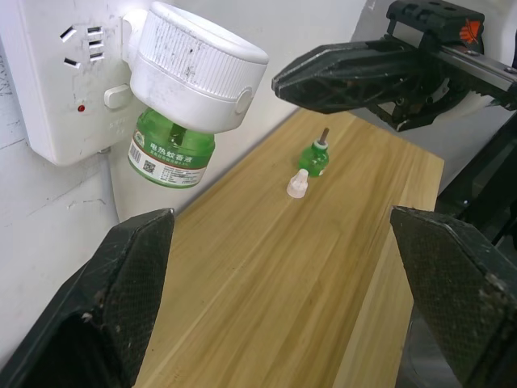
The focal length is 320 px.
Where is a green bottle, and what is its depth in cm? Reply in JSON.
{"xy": [170, 151], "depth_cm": 17.1}
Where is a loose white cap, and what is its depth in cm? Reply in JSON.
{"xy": [297, 184], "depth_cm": 44.4}
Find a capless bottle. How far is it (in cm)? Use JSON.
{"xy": [313, 158], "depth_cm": 48.0}
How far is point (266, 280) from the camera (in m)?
0.351
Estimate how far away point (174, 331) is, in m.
0.298
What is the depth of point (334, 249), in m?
0.399
